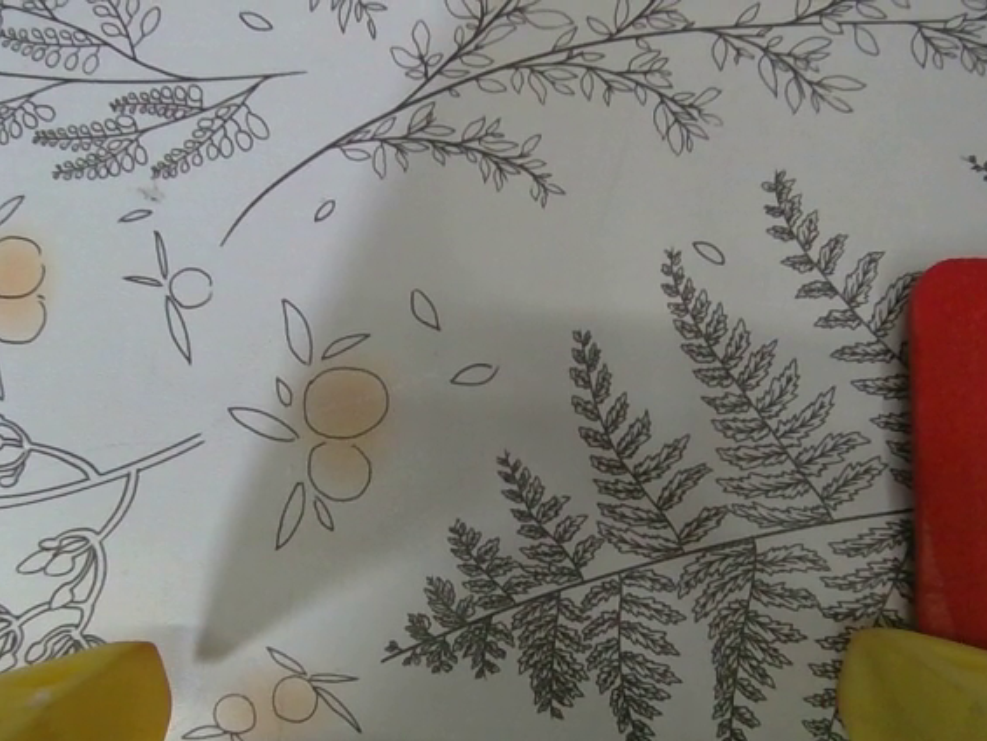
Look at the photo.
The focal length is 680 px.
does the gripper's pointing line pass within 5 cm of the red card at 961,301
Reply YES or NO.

NO

